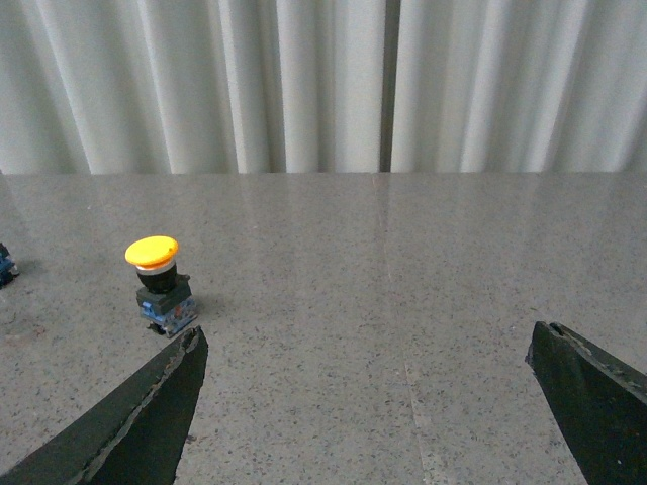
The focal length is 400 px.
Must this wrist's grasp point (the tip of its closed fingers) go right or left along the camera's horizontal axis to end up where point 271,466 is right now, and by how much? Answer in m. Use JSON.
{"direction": "left", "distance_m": 0.039}

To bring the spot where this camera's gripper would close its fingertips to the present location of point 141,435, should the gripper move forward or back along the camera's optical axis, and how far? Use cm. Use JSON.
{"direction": "back", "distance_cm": 2.9}

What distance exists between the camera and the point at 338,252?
1.461 feet

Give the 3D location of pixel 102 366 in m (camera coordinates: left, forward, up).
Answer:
(0.169, 0.305, -0.091)

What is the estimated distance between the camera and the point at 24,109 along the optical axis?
2.100ft

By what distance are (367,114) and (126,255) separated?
45.8cm

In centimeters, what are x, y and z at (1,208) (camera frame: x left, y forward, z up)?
(44.7, 55.2, 5.4)

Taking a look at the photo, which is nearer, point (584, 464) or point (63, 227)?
point (584, 464)

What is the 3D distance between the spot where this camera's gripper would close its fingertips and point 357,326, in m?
0.246

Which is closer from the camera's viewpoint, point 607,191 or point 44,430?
point 44,430

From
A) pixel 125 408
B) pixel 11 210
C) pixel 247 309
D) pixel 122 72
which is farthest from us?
pixel 122 72

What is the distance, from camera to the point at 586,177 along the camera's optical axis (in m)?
0.636

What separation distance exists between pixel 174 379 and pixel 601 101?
0.773 metres

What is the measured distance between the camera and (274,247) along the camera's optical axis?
1.501 feet

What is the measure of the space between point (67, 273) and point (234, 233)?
178 millimetres

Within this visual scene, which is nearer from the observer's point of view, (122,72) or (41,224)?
(41,224)

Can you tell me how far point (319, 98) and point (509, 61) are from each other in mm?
292

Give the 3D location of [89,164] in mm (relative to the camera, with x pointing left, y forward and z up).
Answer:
(399, 680, 142)

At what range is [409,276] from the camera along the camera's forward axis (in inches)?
15.97

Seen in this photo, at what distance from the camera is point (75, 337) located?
0.331m

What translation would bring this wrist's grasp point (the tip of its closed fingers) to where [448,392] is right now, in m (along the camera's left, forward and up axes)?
(-0.080, 0.181, -0.080)

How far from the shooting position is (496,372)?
298 millimetres

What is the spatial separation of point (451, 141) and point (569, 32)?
217 millimetres

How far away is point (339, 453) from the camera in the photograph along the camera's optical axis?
9.62 inches

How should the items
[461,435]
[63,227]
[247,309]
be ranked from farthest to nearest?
[63,227] > [247,309] > [461,435]

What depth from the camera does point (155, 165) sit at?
2.359ft

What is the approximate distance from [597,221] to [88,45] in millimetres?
755
